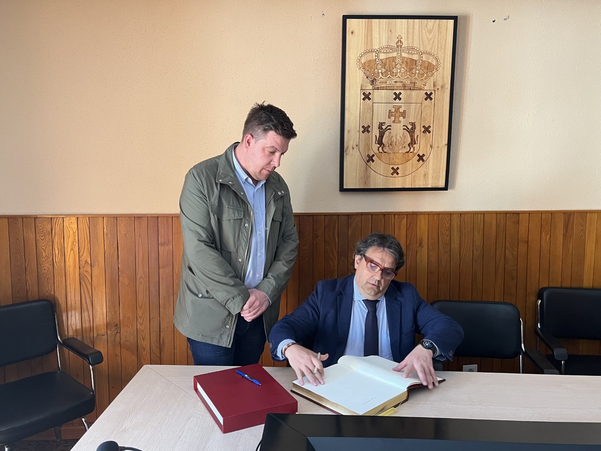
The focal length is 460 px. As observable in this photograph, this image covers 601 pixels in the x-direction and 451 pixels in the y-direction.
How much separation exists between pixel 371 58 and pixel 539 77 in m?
1.00

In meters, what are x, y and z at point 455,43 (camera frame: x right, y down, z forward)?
(0.88, -1.03, 2.62)

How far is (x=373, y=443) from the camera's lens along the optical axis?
686 mm

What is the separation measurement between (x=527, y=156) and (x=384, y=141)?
87 centimetres

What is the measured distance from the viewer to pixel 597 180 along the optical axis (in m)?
2.80

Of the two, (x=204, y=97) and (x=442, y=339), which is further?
(x=204, y=97)

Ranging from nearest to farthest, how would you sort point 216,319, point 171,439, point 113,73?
point 171,439 → point 216,319 → point 113,73

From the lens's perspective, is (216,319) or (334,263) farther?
(334,263)

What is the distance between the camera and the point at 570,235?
2830 mm

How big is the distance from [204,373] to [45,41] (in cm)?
206

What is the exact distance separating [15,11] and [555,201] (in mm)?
3268

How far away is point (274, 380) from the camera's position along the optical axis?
1.54m

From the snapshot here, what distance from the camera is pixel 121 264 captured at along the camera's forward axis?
2.70m

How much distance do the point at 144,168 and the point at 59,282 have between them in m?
0.83

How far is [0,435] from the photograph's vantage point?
6.53ft

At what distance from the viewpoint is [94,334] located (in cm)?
275

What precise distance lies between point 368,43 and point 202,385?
2.02 m

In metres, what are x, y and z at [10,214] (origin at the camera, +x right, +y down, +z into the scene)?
(-1.65, -0.06, 2.64)

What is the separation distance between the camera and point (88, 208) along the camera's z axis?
2.67m

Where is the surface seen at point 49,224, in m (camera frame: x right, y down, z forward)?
(-1.43, -0.01, 2.65)

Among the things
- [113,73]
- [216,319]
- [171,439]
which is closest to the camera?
[171,439]

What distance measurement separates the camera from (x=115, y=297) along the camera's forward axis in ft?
8.93

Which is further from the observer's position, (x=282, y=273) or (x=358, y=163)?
(x=358, y=163)
